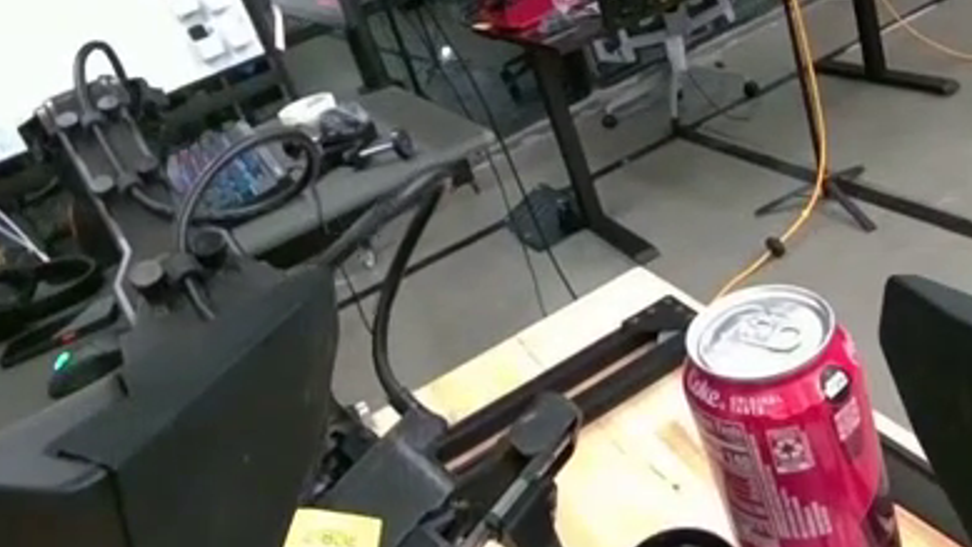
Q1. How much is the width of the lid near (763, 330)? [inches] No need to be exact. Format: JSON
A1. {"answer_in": 2}

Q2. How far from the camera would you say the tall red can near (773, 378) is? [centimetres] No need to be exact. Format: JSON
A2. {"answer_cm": 27}

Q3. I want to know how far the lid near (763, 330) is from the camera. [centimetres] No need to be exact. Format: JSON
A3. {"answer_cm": 30}

